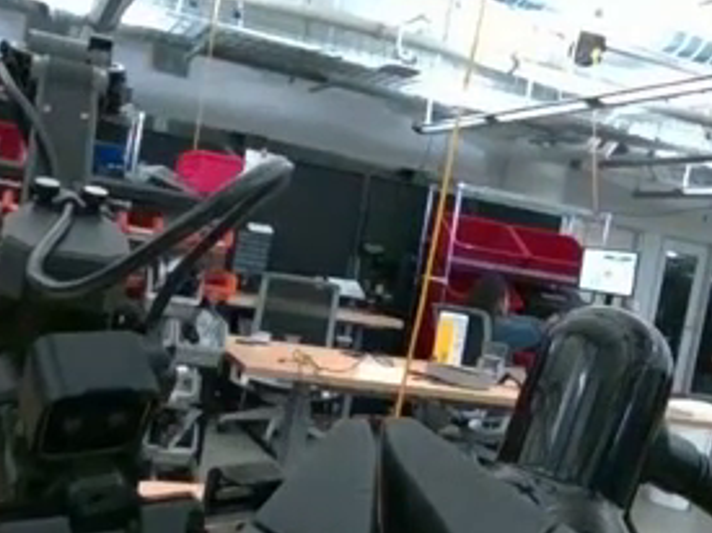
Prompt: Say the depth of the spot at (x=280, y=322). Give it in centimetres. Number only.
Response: 410.9

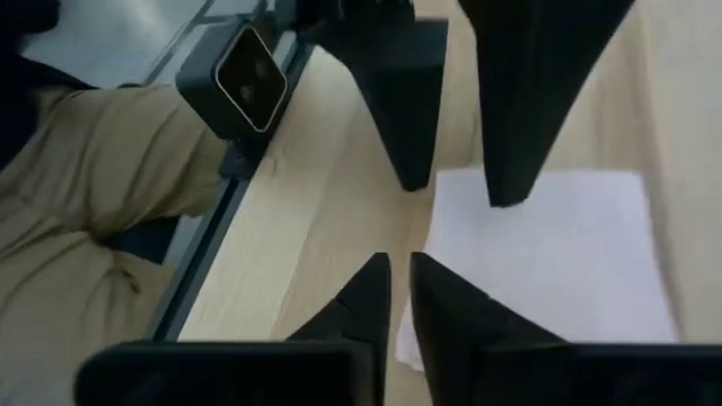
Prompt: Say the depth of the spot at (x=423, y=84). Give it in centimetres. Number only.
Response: 15.8

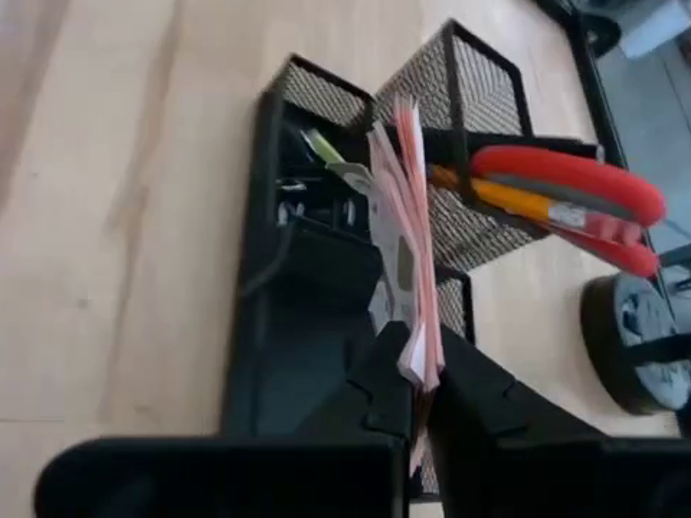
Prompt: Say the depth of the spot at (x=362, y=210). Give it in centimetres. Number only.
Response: 24.0

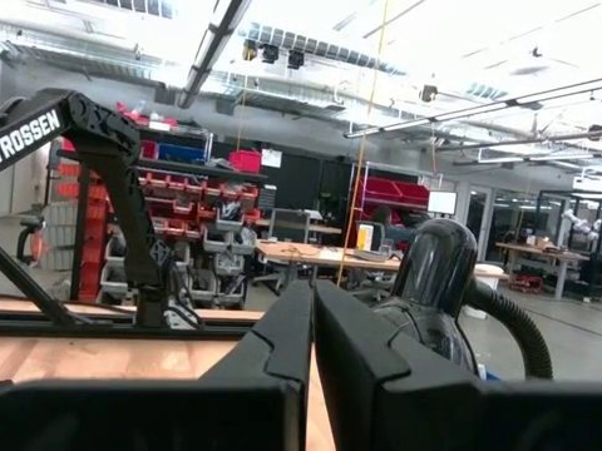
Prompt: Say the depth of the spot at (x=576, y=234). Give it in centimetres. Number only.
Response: 522.8

